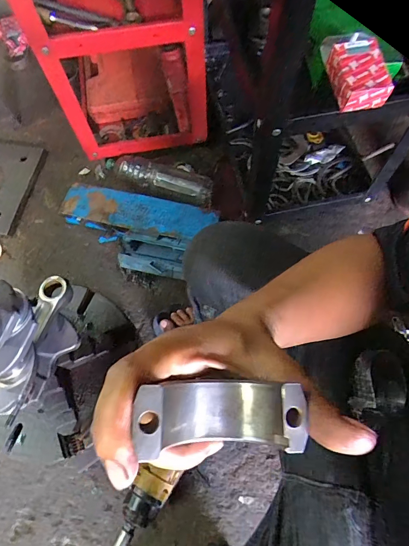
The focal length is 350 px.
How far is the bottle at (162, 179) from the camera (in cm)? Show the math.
Edge pixels: (116, 160), (212, 194)
Actual size ≈ 27.8 cm
Apparent size = √((212 − 116)² + (194 − 160)²) = 102 px
Depth = focal length × actual size ÷ apparent size = 350 × 27.8 ÷ 102 = 95.4 cm
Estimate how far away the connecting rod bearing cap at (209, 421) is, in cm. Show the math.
Edge pixels: (131, 423), (307, 411)
Actual size ≈ 8.3 cm
Apparent size = √((307 − 131)² + (423 − 411)²) = 176 px
Depth = focal length × actual size ÷ apparent size = 350 × 8.3 ÷ 176 = 16.5 cm
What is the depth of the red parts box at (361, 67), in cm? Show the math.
Edge pixels: (344, 36), (369, 109)
Actual size ≈ 13.7 cm
Apparent size = √((369 − 344)² + (109 − 36)²) = 77 px
Depth = focal length × actual size ÷ apparent size = 350 × 13.7 ÷ 77 = 62.3 cm
